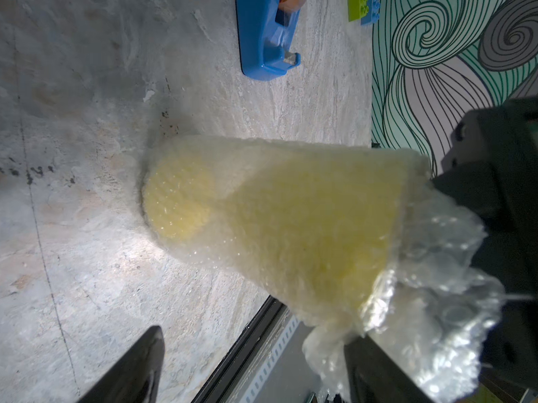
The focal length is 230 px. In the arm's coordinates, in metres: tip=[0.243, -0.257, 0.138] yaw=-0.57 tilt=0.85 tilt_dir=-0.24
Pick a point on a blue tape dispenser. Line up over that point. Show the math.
Blue tape dispenser: pixel (268, 38)
Going straight down, the gripper lands at: (131, 246)
Gap right in the picture ≈ 0.135 m
Gap up in the picture ≈ 0.171 m
Picture right, in the arm's axes = (cos(yaw), sin(yaw)) = (cos(-0.57), sin(-0.57)) = (0.842, -0.540)
Picture up, in the arm's axes = (-sin(yaw), cos(yaw)) = (0.540, 0.842)
Move = gap right × picture right + gap up × picture up = 0.135 × (0.842, -0.540) + 0.171 × (0.540, 0.842) = (0.206, 0.071) m
Target = tip + move = (0.243, -0.257) + (0.206, 0.071) = (0.449, -0.186) m
Length of the move = √(0.206² + 0.071²) = 0.218 m
Lined up before moving (within 0.02 m)? 0.218 ≥ 0.02, so no
